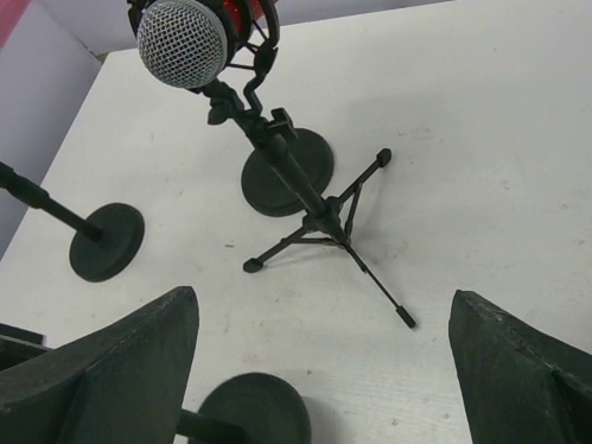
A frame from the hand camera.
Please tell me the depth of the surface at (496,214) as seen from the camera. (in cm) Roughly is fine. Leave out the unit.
47
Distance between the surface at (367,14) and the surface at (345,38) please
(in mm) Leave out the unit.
46
